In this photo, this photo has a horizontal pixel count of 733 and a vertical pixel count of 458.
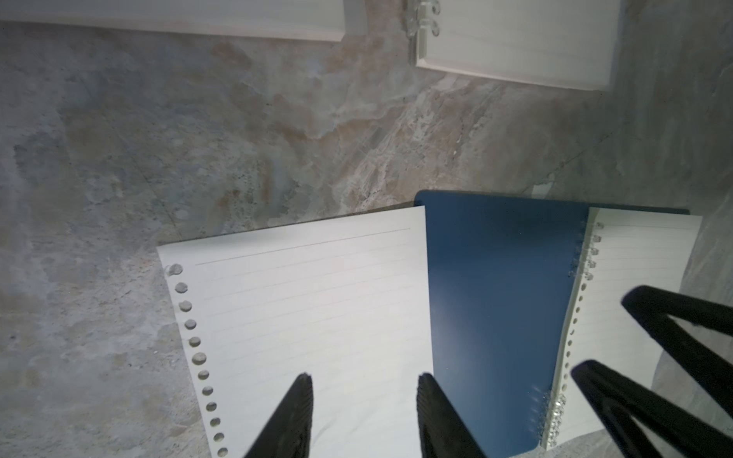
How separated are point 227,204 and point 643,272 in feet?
1.161

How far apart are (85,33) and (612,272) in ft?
1.230

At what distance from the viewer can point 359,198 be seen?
6.08 inches

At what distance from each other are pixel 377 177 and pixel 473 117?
0.073 meters

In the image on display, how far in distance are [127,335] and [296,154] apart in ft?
0.407

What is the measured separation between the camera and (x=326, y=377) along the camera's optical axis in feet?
0.553

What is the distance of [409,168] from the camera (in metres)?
0.160

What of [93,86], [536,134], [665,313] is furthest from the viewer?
[536,134]

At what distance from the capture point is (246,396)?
0.512 feet

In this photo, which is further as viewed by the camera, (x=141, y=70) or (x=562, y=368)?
(x=562, y=368)

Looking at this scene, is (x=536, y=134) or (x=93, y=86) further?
(x=536, y=134)

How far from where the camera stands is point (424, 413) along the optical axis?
0.079 meters

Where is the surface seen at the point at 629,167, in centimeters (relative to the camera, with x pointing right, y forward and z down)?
(21.5, 21.7, -4.7)

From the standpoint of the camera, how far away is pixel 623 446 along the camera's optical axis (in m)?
0.114

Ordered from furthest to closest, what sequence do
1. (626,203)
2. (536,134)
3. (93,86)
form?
(626,203) → (536,134) → (93,86)

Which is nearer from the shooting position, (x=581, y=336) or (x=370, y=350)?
(x=370, y=350)

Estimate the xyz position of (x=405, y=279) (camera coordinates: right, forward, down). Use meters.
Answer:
(0.026, 0.172, 0.032)

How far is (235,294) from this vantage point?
144 millimetres

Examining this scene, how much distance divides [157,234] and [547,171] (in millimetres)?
247

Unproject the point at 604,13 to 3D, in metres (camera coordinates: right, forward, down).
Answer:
(0.160, 0.179, -0.135)

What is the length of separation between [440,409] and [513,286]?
15.7 centimetres

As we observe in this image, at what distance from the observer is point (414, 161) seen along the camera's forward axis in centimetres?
16.0

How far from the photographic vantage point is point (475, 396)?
0.209 metres
